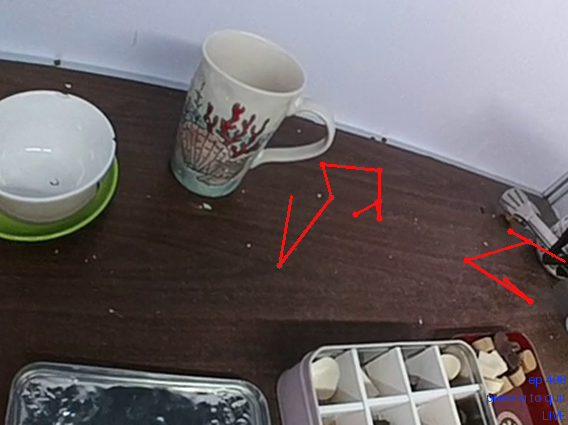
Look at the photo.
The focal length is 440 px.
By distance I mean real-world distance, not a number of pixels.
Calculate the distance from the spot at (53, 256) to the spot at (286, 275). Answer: Around 20.8 centimetres.
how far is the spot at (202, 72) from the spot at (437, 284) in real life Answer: Best guess: 35.2 centimetres.
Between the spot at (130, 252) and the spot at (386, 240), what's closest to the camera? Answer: It's the spot at (130, 252).
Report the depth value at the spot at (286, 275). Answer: It's roughly 40.2 centimetres from the lens.
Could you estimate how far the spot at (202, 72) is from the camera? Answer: The spot at (202, 72) sits about 32.8 centimetres away.
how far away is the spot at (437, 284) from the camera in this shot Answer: 48.7 centimetres.
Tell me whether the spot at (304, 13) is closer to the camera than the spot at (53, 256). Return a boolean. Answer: false
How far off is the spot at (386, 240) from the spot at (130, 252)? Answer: I get 28.8 centimetres.
